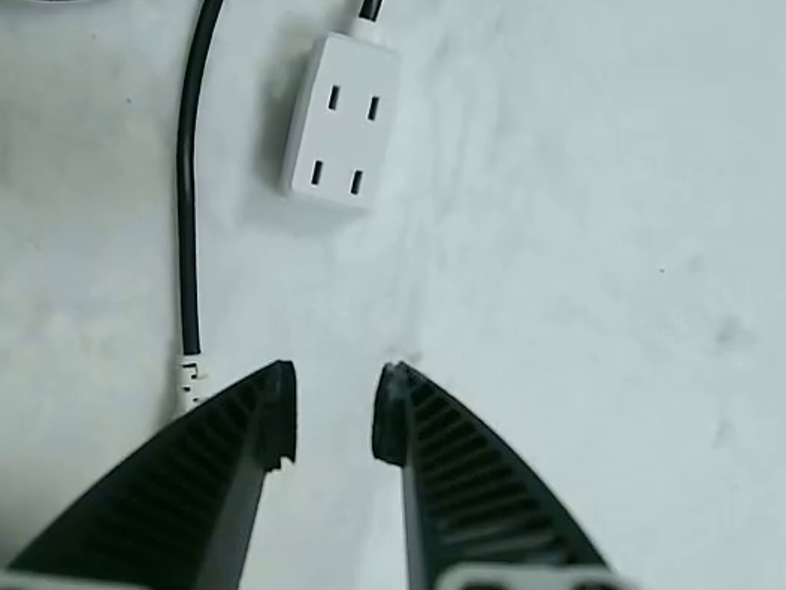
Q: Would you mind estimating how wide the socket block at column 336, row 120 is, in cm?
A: 2.8 centimeters wide.
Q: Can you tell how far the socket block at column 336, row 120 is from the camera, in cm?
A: Roughly 19.2 centimeters from the viewpoint.
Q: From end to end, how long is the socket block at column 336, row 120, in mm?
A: Maybe 46 millimeters.
